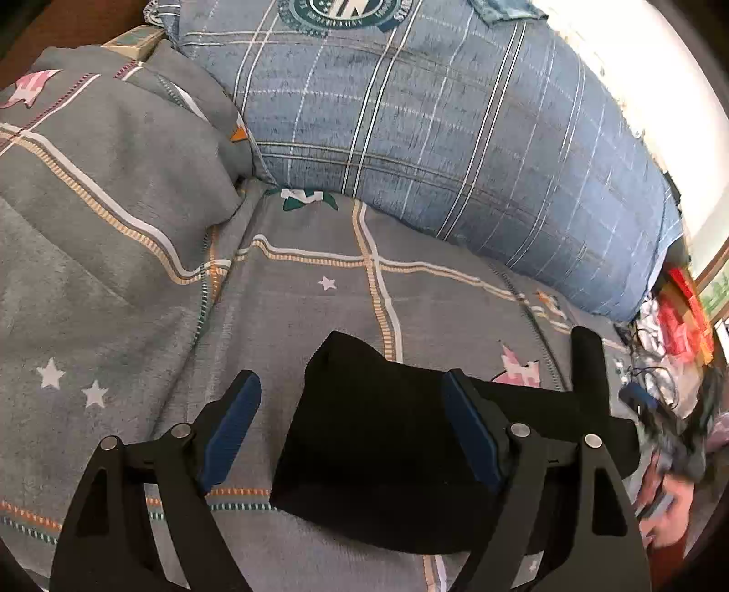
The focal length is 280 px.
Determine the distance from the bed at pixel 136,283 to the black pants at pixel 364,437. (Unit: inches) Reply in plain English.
The distance of the bed at pixel 136,283 from the black pants at pixel 364,437 is about 7.1 inches.
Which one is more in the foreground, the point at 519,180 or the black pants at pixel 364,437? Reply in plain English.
Between the point at 519,180 and the black pants at pixel 364,437, the one closer to the camera is the black pants at pixel 364,437.
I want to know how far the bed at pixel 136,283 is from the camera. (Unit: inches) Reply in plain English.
Along the camera's viewing axis, the bed at pixel 136,283 is 5.6 inches out.
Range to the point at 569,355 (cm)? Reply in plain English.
Seen from the camera, the point at 569,355 lies at a depth of 31.2 centimetres.
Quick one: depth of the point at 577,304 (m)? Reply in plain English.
From the viewpoint of this photo, the point at 577,304 is 0.485 metres away.
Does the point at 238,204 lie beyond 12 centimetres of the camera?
Yes
